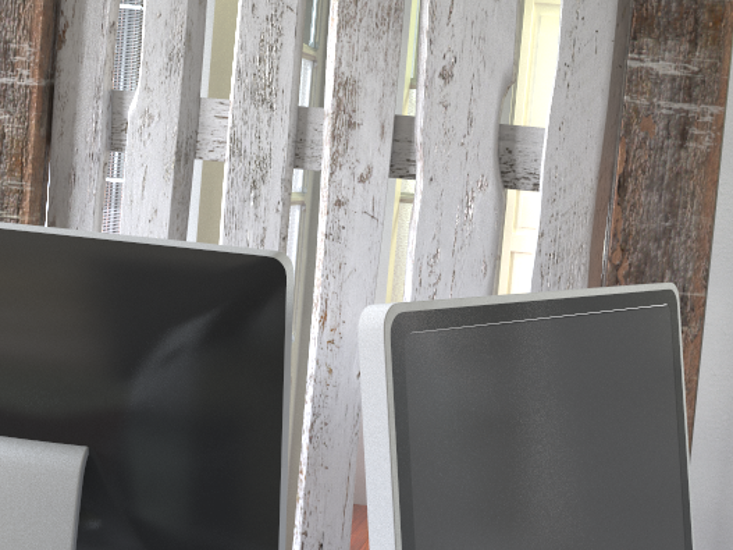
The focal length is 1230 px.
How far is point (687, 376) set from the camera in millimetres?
2162

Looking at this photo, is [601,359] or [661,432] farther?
[661,432]

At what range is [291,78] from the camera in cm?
234

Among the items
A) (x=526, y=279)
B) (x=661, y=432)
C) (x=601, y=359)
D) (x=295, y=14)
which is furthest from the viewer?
(x=526, y=279)

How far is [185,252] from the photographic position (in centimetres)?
118

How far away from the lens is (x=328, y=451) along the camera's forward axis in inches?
93.4

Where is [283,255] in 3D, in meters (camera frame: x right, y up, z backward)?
(-0.08, 0.02, -1.18)

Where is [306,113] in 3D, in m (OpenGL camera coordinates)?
(-0.11, 0.31, -2.35)

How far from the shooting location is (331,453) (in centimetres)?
237

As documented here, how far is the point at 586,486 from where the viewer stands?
1.04 metres

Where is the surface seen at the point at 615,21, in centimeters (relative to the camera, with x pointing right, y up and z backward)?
(45, 46, -219)

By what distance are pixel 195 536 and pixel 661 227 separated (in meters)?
1.19

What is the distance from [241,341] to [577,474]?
35 centimetres

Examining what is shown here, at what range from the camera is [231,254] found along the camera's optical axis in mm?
1171

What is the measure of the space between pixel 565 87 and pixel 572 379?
1.28 m

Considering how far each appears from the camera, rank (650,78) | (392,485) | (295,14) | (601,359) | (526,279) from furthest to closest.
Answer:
(526,279) → (295,14) → (650,78) → (601,359) → (392,485)

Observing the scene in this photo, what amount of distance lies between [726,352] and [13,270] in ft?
4.42

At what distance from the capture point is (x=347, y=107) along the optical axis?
2.31m

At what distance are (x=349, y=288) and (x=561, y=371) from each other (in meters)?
1.34

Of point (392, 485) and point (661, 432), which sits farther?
point (661, 432)

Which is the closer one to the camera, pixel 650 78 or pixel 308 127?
pixel 650 78

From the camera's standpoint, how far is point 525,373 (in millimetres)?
970

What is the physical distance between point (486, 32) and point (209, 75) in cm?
69
